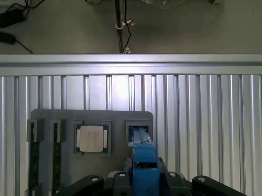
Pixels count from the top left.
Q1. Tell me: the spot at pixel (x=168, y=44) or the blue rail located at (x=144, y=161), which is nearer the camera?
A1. The blue rail located at (x=144, y=161).

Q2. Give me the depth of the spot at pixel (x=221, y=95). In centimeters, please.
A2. 29.4 cm.

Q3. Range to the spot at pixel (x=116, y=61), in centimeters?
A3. 28.4 cm.

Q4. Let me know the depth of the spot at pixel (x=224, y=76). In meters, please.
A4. 0.294 m.

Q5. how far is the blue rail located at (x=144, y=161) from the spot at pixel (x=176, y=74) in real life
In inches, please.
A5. 8.0 in.

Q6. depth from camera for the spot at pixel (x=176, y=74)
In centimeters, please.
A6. 29.0 cm.

